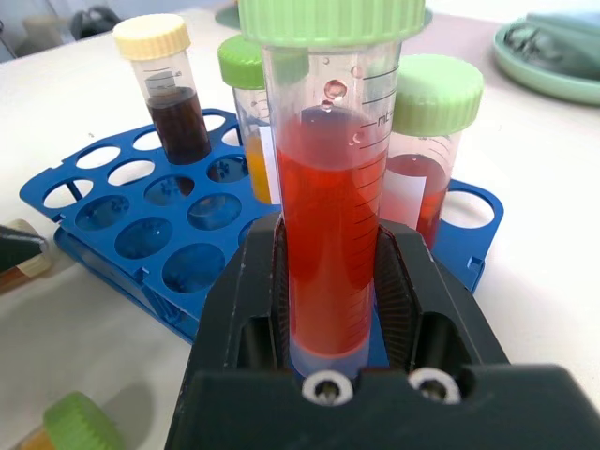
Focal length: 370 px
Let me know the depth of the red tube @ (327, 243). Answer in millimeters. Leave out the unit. 87
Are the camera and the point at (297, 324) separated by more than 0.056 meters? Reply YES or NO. YES
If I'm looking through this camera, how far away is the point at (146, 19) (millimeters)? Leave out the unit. 181
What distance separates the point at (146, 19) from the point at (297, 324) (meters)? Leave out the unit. 0.17
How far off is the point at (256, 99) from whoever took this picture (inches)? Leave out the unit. 6
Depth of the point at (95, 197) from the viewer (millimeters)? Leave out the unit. 199
